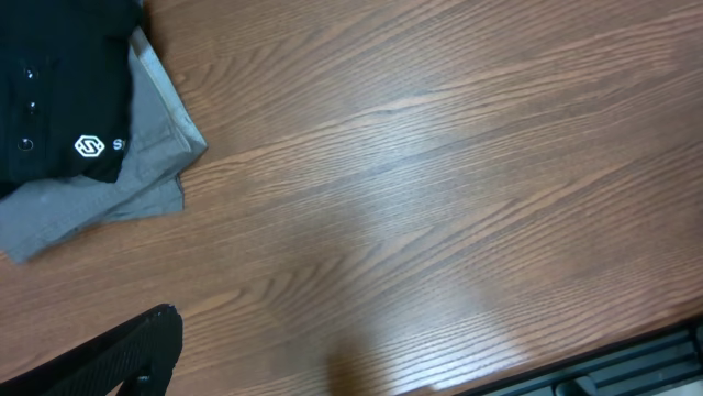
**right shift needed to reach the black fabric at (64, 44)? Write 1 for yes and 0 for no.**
0

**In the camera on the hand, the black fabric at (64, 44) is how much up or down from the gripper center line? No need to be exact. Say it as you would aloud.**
Up by fifty-five millimetres.

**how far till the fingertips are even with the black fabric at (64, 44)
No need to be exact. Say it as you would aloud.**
Three hundred eleven millimetres.

